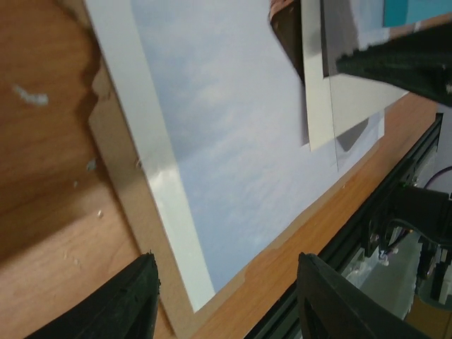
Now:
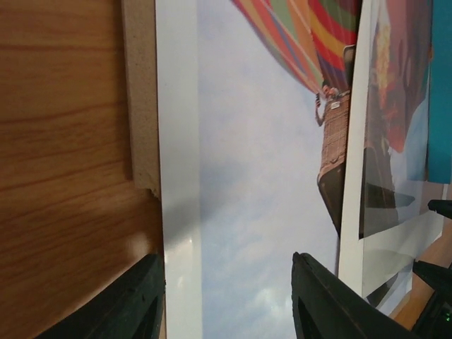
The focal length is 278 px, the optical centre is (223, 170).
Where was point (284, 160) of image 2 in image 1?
out of view
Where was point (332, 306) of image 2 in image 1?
on the gripper
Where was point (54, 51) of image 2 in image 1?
out of view
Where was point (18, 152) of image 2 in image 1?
out of view
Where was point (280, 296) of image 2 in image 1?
[217, 75]
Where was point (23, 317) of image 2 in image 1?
out of view
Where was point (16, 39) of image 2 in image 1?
out of view
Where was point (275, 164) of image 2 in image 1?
out of view
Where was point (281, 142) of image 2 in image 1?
out of view
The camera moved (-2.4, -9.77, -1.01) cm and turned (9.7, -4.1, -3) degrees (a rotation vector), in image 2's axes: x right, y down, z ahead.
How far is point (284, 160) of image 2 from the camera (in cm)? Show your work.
Same point in image 1: out of view, so can't triangulate
Estimated depth ≈ 14.8 cm
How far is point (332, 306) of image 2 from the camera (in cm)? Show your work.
Same point in image 1: it moves with the camera, so can't triangulate
Estimated depth ≈ 6.3 cm
